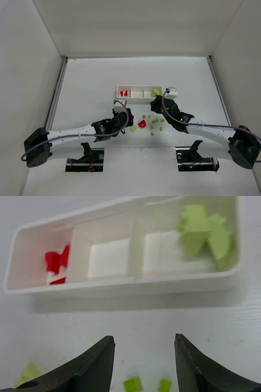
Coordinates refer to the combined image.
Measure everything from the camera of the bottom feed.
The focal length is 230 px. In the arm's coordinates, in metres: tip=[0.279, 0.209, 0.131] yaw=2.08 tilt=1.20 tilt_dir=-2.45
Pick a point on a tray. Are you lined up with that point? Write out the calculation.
Tray: pixel (139, 287)
Spot straight below the gripper: (191, 354)
Gap right in the picture ≈ -0.038 m
Gap up in the picture ≈ 0.066 m
Picture right, in the arm's axes = (cos(yaw), sin(yaw)) = (cos(2.08), sin(2.08)) = (-0.487, 0.873)
Picture up, in the arm's axes = (-sin(yaw), cos(yaw)) = (-0.873, -0.487)
Move = gap right · picture right + gap up · picture up = -0.038 · (-0.487, 0.873) + 0.066 · (-0.873, -0.487) = (-0.039, -0.065) m
Goal = tip + move = (0.279, 0.209) + (-0.039, -0.065) = (0.240, 0.144) m
Length of the move = √((-0.039)² + (-0.065)²) = 0.076 m
Lined up (within 0.02 m)? 0.076 ≥ 0.02, so no
